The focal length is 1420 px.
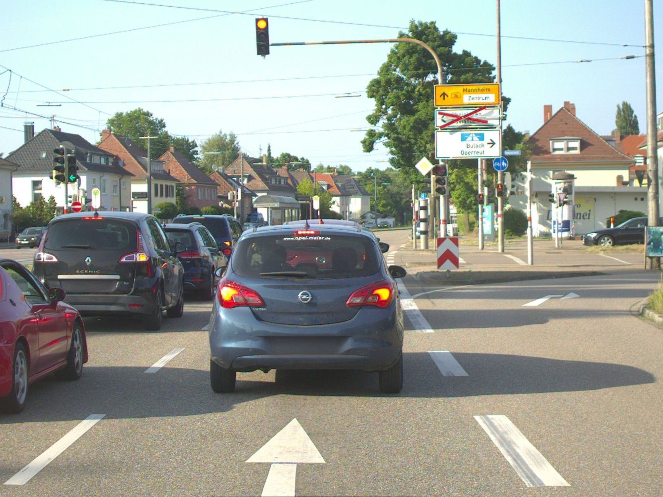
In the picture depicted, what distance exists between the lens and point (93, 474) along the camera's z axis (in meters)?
8.47

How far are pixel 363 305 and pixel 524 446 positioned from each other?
2702 mm

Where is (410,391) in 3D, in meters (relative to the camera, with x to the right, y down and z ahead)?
(0.69, 1.23, 12.37)

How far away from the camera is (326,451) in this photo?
9322 mm

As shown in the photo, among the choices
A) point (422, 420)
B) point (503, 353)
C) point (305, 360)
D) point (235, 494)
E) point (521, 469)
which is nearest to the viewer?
point (235, 494)

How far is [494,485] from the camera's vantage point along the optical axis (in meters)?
8.36

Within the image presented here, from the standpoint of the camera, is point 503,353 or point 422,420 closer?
point 422,420

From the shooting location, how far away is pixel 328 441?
32.1 ft

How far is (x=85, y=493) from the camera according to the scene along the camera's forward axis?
790 centimetres

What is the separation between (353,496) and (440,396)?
4.45 meters

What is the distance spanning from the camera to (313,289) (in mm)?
11896

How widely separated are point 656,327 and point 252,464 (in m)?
12.7

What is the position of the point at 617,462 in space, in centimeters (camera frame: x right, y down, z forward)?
(184, 137, 916)

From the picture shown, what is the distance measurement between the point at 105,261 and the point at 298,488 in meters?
11.2

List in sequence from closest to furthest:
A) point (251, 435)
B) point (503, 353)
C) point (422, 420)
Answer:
point (251, 435) < point (422, 420) < point (503, 353)

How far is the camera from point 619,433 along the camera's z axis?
10.4 meters

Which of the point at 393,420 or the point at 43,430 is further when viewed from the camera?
the point at 393,420

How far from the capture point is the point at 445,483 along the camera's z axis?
8.27 m

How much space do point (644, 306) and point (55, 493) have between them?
1926cm

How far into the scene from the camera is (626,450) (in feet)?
31.7

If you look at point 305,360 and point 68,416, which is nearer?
point 68,416

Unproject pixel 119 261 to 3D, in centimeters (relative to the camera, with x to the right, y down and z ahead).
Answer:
(-283, 18, 1888)

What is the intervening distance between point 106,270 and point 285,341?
7.56m
